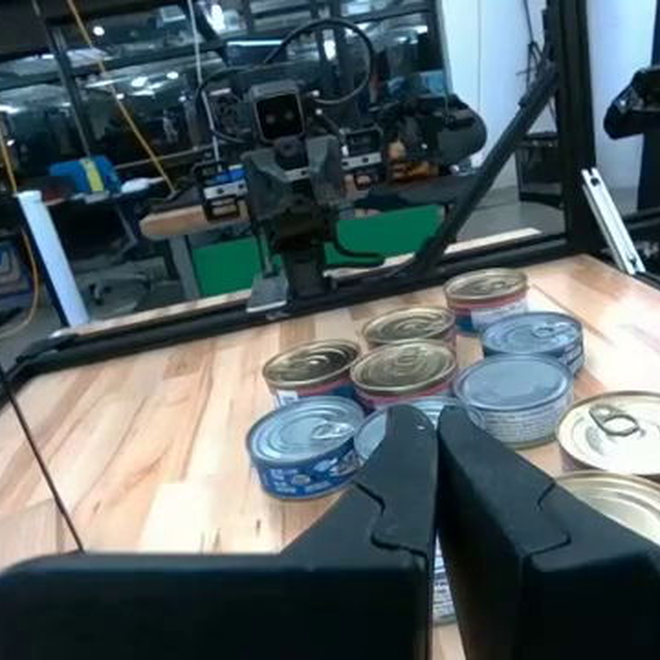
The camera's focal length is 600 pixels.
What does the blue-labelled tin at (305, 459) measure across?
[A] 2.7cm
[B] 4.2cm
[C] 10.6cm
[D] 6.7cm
[D]
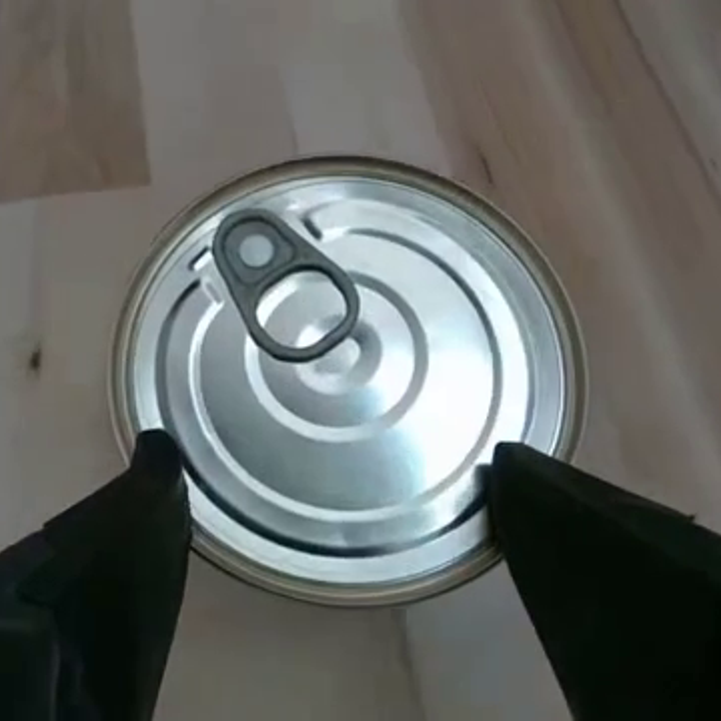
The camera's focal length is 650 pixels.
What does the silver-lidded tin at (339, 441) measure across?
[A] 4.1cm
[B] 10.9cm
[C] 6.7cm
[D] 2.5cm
[C]
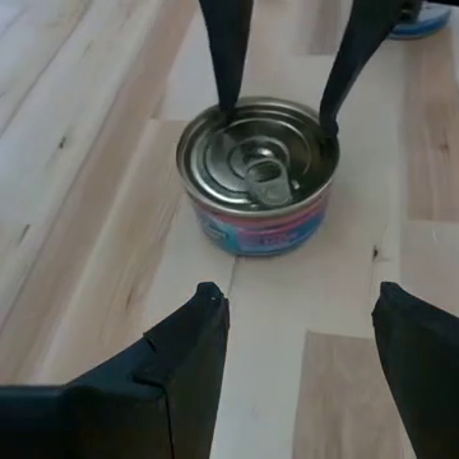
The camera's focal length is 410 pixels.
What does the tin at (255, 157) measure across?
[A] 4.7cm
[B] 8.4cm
[B]
